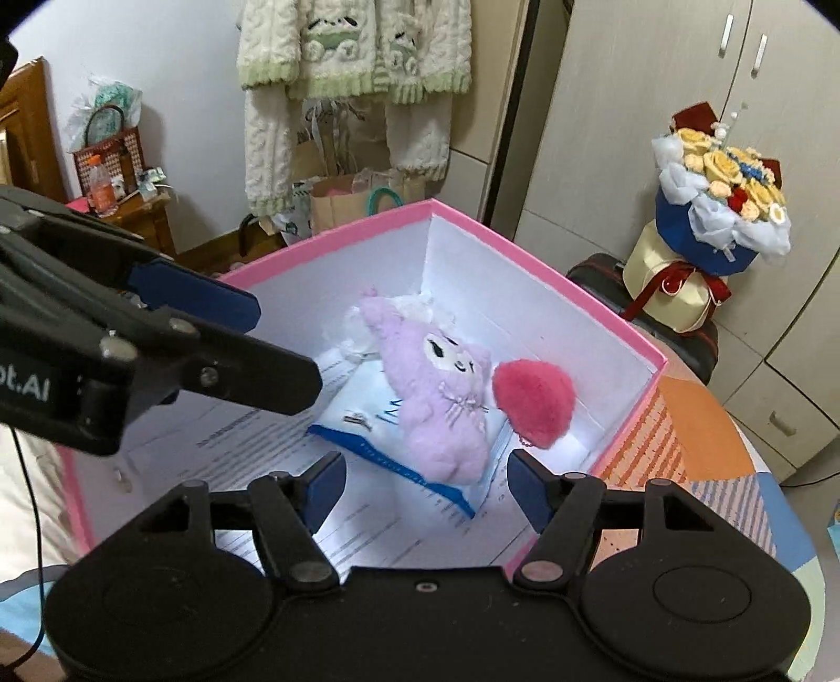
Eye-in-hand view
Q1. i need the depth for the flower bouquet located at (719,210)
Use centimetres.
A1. around 38.8 centimetres

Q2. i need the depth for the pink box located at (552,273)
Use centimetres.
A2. around 23.3 centimetres

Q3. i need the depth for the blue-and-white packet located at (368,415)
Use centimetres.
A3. around 24.9 centimetres

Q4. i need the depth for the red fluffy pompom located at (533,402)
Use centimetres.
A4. around 25.1 centimetres

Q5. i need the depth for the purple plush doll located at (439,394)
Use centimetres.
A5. around 21.4 centimetres

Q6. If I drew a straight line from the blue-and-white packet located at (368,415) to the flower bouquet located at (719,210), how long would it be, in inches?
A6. around 20.6 inches

